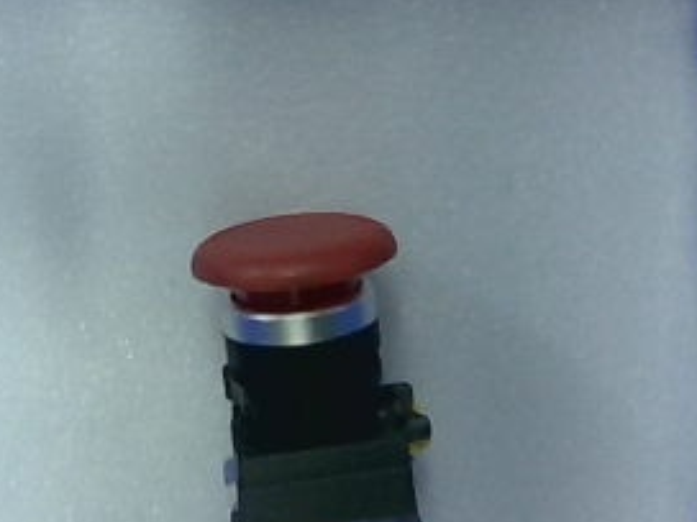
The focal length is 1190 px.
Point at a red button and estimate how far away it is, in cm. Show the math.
Location: (303, 262)
Edges: (193, 262), (385, 262)
Size in the image = 385 - 193 = 192 px
Real size: about 3.5 cm
Distance = focal length * real size / size in the image = 1190 * 3.5 / 192 = 21.7 cm
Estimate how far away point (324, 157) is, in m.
0.24
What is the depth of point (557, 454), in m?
0.25
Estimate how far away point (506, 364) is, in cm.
24.6
